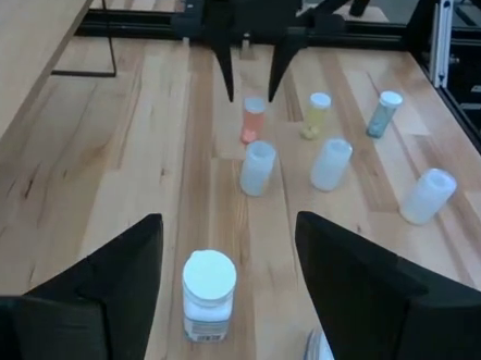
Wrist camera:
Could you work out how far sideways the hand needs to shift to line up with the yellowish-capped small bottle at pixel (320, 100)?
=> 14.3 cm right
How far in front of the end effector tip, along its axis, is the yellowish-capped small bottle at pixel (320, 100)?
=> About 34.6 cm
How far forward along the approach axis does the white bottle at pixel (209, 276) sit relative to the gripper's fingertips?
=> About 11.7 cm
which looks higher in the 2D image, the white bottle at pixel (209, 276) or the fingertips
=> The fingertips
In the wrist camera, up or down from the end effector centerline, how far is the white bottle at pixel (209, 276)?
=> 10.6 cm down
